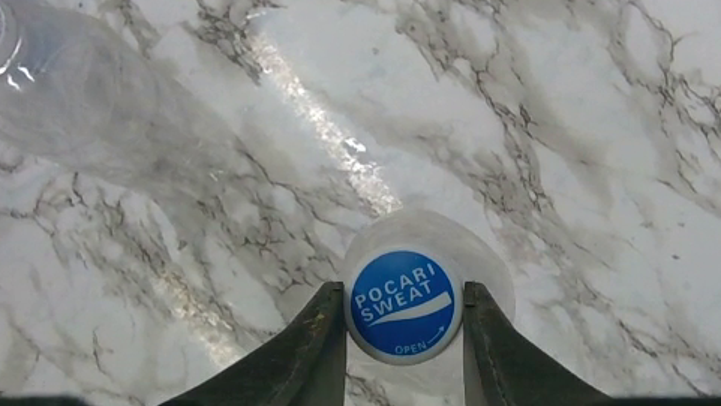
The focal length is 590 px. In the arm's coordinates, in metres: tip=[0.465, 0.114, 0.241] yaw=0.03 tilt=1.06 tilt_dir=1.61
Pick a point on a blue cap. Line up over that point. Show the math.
Blue cap: pixel (405, 304)
Where the gripper would land: (407, 298)
Offset right in the picture ≈ 0.001 m
Offset up in the picture ≈ -0.003 m
Picture right, in the arm's axes = (cos(yaw), sin(yaw)) = (cos(0.03), sin(0.03)) = (1.000, 0.030)
Picture up, in the arm's axes = (-sin(yaw), cos(yaw)) = (-0.030, 1.000)
Move = offset right × picture right + offset up × picture up = 0.001 × (1.000, 0.030) + (-0.003) × (-0.030, 1.000) = (0.001, -0.003) m
Goal = tip + move = (0.465, 0.114) + (0.001, -0.003) = (0.466, 0.111) m
Distance to move = √(0.001² + (-0.003)²) = 0.003 m
Already lined up (within 0.02 m)? 0.003 < 0.02, so yes
